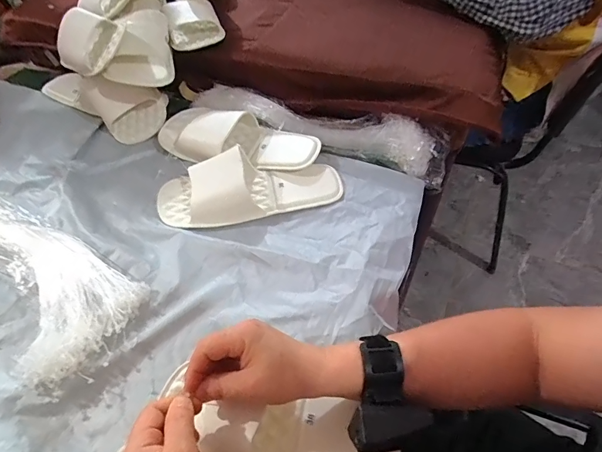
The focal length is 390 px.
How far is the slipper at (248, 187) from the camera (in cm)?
57.8
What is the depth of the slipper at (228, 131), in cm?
64.6
